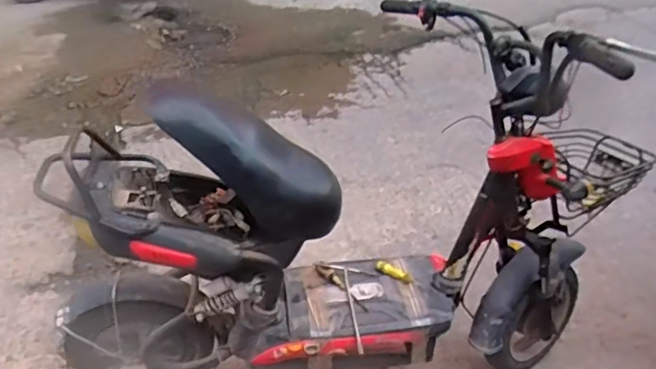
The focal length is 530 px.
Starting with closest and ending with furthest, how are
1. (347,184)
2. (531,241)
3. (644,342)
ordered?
(531,241) < (644,342) < (347,184)

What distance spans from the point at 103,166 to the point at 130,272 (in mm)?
300

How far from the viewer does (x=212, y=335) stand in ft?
4.804

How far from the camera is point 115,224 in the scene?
107.7 cm

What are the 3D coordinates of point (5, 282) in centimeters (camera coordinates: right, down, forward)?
(-120.2, 36.7, 199.1)

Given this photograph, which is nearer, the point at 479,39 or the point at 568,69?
the point at 568,69

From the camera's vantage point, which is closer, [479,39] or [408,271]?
[479,39]

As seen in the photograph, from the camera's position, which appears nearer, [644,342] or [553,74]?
[553,74]

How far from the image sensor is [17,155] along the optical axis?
2544 millimetres

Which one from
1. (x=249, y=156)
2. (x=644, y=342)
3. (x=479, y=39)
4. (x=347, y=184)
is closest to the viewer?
(x=249, y=156)

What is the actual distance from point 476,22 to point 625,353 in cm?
114.1

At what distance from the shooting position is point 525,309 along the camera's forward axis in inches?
58.55

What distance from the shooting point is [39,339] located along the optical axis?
5.825 ft

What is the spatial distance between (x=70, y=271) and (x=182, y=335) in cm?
86.9

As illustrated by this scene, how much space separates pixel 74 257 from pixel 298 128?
4.436 ft

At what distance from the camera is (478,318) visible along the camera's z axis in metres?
1.561

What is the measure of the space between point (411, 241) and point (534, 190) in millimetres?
902

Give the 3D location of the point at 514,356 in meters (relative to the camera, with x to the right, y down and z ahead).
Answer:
(0.573, 0.529, 1.642)

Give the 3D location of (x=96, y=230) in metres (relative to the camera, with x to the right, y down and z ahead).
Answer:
(-0.457, 0.090, 1.051)

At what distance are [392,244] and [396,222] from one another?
0.583ft

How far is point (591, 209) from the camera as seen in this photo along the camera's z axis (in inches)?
54.23

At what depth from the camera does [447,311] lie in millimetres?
1417

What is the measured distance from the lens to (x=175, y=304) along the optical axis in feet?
4.470
